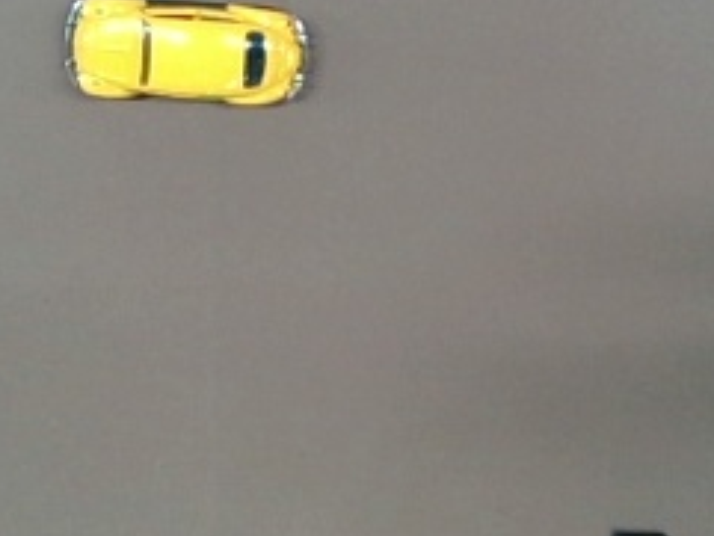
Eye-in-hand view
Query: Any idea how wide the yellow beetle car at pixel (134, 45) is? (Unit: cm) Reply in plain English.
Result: Side to side, the width of the yellow beetle car at pixel (134, 45) is about 4.4 cm.
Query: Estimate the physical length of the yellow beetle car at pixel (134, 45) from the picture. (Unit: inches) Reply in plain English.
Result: At its longest, the yellow beetle car at pixel (134, 45) measures roughly 4.4 in.
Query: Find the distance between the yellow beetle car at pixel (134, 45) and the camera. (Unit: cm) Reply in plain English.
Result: The yellow beetle car at pixel (134, 45) sits 51.7 cm from the camera.
